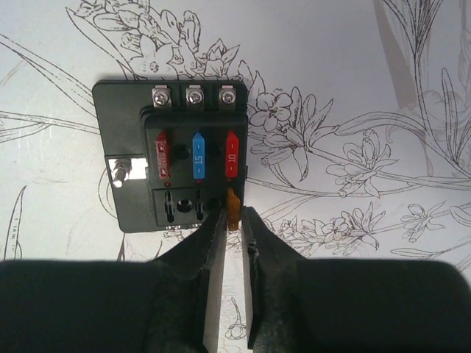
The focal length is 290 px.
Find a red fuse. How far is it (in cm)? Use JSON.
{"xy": [232, 141], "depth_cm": 12.9}
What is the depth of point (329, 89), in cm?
15.1
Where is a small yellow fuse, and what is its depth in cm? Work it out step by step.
Location: (232, 204)
Edge pixels: (233, 190), (233, 230)
Apparent span = 230 - 190 = 40 px
Real span: about 2.0 cm
Distance from the camera = focal length * real span / apparent span = 290 * 2.0 / 40 = 14.5 cm
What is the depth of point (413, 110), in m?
0.17
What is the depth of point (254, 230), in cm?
10.7
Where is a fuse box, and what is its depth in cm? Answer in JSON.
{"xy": [174, 135], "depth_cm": 12.8}
